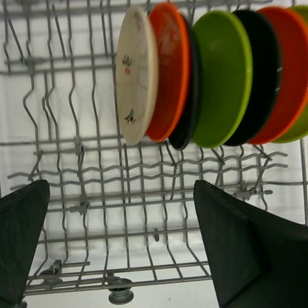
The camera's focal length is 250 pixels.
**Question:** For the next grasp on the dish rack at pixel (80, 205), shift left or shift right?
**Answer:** left

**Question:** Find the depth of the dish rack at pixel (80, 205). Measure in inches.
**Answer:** 13.9

